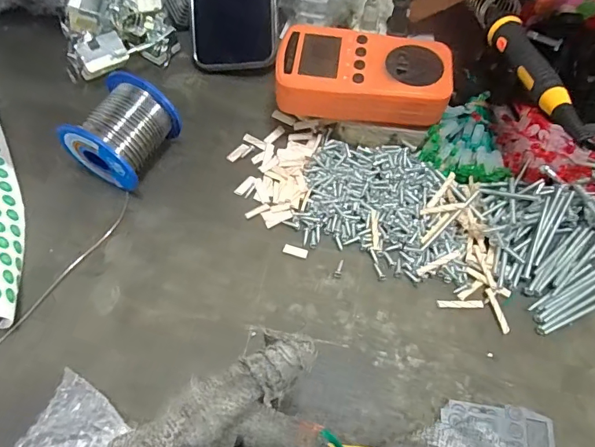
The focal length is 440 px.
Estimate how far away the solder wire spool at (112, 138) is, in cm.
33.4
